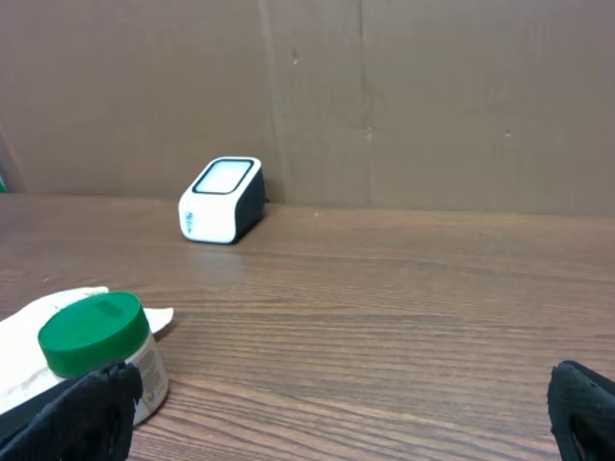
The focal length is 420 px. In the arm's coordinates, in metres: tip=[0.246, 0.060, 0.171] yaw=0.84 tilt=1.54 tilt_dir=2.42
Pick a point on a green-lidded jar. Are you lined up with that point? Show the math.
Green-lidded jar: at (94, 333)
Where the gripper would land if lowered straight down: below the image
Gap right in the image ≈ -0.182 m
Gap up in the image ≈ 0.147 m
Image right, in the arm's axes = (cos(yaw), sin(yaw)) = (cos(0.84), sin(0.84)) = (0.667, 0.745)
Image up, in the arm's axes = (-sin(yaw), cos(yaw)) = (-0.745, 0.667)
Move = gap right × image right + gap up × image up = -0.182 × (0.667, 0.745) + 0.147 × (-0.745, 0.667) = (-0.231, -0.038) m
Target = tip + move = (0.246, 0.060) + (-0.231, -0.038) = (0.015, 0.022) m
Distance to move = √((-0.231)² + (-0.038)²) = 0.234 m
Lined up (within 0.02 m)? 0.234 ≥ 0.02, so no
